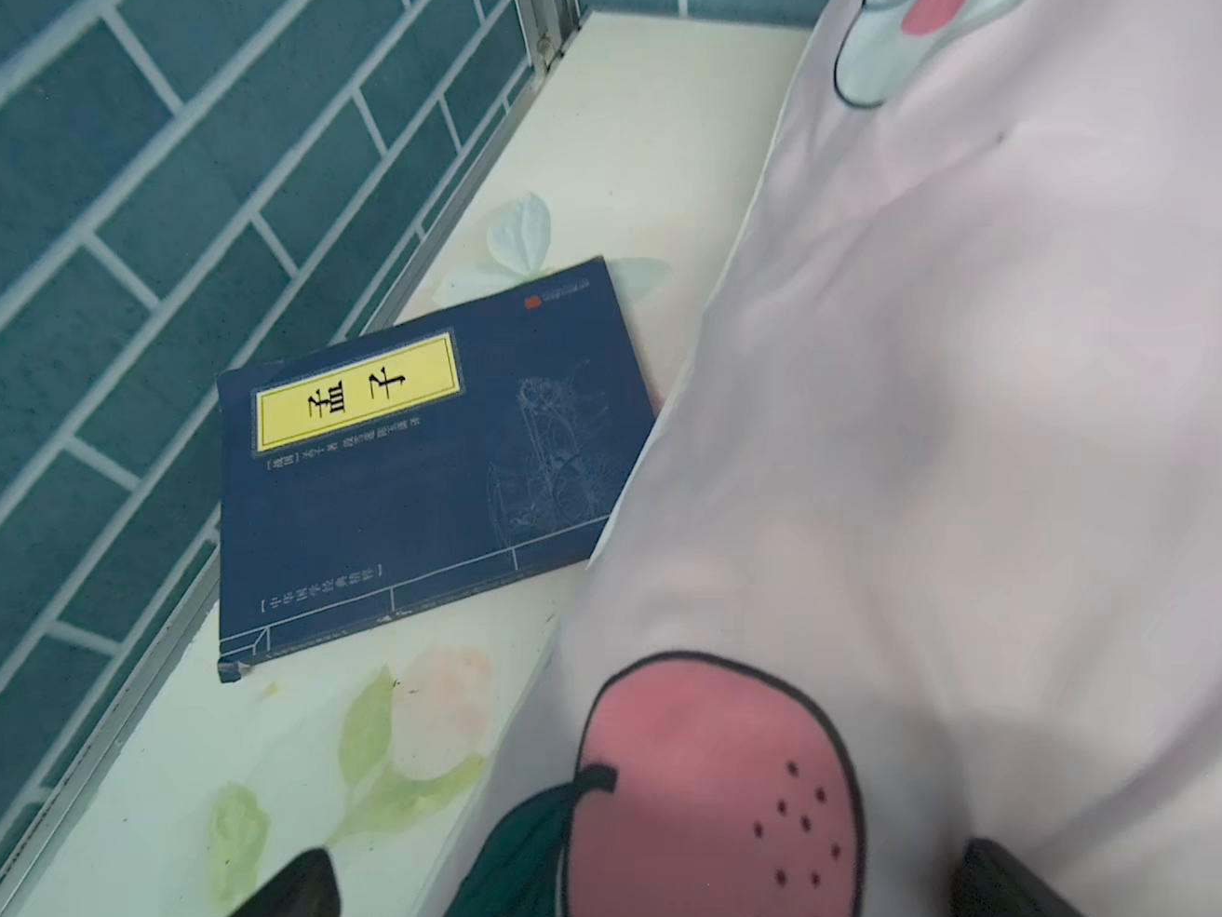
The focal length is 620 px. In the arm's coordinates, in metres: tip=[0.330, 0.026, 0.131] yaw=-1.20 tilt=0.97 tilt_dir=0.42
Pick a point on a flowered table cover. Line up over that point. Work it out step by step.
Flowered table cover: pixel (236, 769)
Going straight down, the gripper lands at: (682, 836)
Gap right in the picture ≈ -0.166 m
Gap up in the picture ≈ 0.020 m
Picture right, in the arm's axes = (cos(yaw), sin(yaw)) = (cos(-1.20), sin(-1.20)) = (0.362, -0.932)
Picture up, in the arm's axes = (-sin(yaw), cos(yaw)) = (0.932, 0.362)
Move = gap right × picture right + gap up × picture up = -0.166 × (0.362, -0.932) + 0.020 × (0.932, 0.362) = (-0.041, 0.162) m
Goal = tip + move = (0.330, 0.026) + (-0.041, 0.162) = (0.289, 0.188) m
Distance to move = √((-0.041)² + 0.162²) = 0.167 m
Already lined up (within 0.02 m)? 0.167 ≥ 0.02, so no
